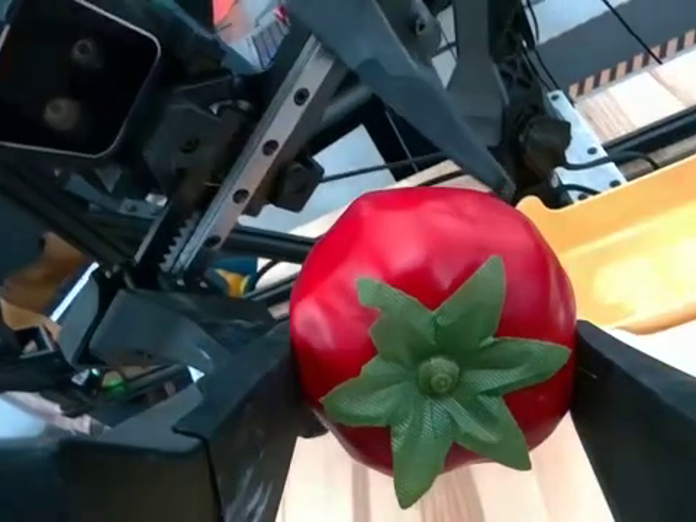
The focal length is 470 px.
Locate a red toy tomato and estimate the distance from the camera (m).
(429, 326), 0.08 metres
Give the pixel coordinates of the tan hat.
I can't spot any tan hat.
